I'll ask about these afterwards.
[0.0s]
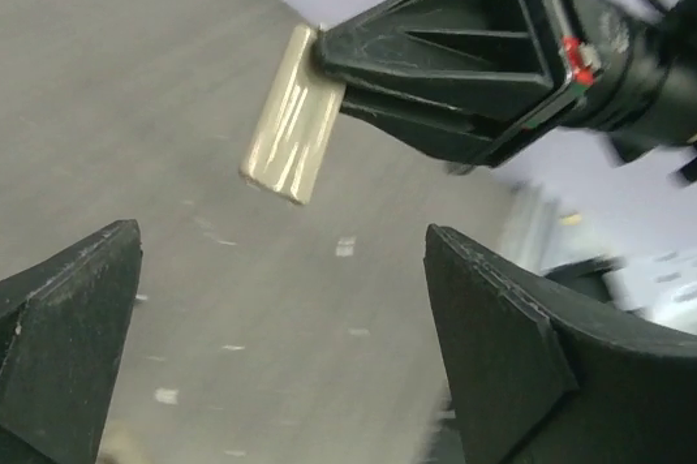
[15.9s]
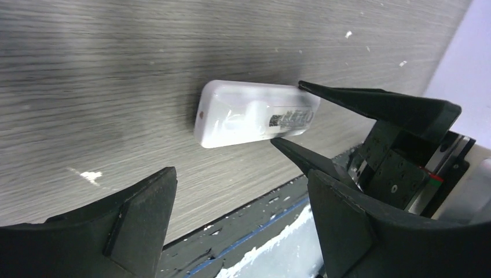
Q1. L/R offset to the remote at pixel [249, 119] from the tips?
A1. Right: 0.6 cm

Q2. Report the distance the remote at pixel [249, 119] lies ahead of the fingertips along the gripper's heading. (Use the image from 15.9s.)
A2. 5.1 cm

